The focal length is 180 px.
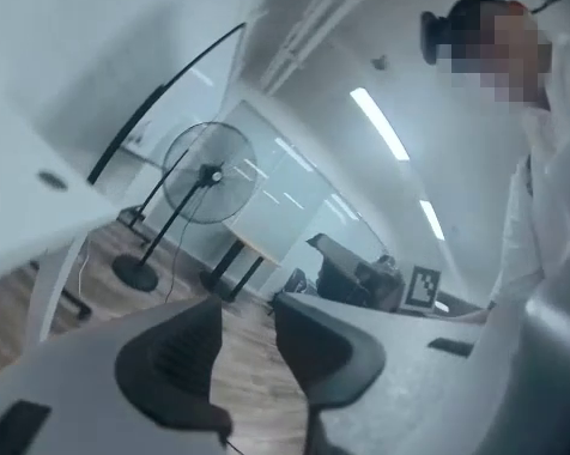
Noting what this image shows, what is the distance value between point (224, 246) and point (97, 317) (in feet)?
7.108

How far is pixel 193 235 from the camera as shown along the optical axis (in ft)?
8.305

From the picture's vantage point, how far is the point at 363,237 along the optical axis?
409.5 centimetres

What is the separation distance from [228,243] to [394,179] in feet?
12.771

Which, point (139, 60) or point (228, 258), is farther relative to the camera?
point (228, 258)

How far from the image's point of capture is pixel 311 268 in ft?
11.814

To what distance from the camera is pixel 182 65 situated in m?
0.869

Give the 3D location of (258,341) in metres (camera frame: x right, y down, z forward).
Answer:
(-0.241, 1.211, 1.745)

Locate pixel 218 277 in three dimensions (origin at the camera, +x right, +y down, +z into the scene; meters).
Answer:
(-0.849, 0.669, 2.230)

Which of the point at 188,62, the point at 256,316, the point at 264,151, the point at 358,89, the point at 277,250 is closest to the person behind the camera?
the point at 188,62

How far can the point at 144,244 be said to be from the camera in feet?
5.468

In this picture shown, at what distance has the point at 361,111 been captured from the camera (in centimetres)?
294.9

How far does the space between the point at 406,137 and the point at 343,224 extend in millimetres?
2084

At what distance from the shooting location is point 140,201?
2105 millimetres

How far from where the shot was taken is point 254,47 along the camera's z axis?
1.765m

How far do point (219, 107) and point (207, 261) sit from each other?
223.8cm

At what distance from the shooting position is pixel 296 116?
286.6 cm

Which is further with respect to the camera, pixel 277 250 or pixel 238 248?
pixel 277 250

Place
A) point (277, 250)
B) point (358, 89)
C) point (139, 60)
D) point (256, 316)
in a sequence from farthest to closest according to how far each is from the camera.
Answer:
1. point (277, 250)
2. point (256, 316)
3. point (358, 89)
4. point (139, 60)

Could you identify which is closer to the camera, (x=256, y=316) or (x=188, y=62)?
(x=188, y=62)

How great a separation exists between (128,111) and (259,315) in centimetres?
268.5

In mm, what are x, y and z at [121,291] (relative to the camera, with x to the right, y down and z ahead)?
(-1113, 491, 925)

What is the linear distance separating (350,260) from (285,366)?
6.317 feet
